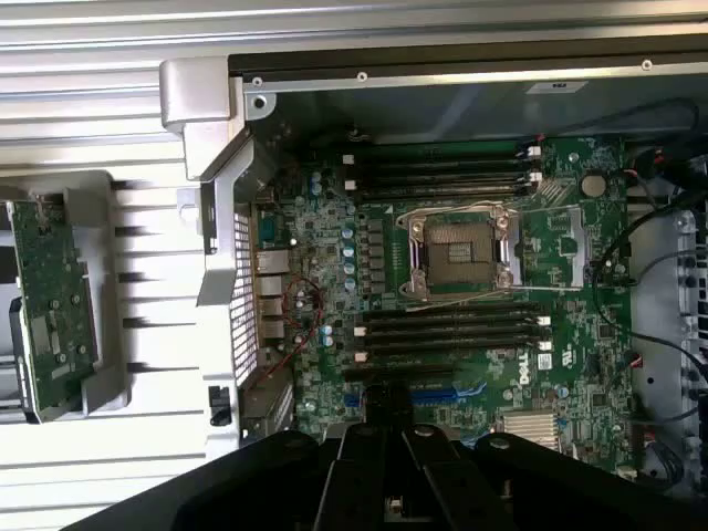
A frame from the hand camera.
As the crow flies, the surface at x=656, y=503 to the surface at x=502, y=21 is 385mm.
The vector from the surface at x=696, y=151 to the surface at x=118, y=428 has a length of 525mm.
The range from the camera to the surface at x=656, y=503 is 78mm.
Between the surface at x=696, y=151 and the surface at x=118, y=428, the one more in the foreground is the surface at x=696, y=151.
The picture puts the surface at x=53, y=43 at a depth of 369mm.
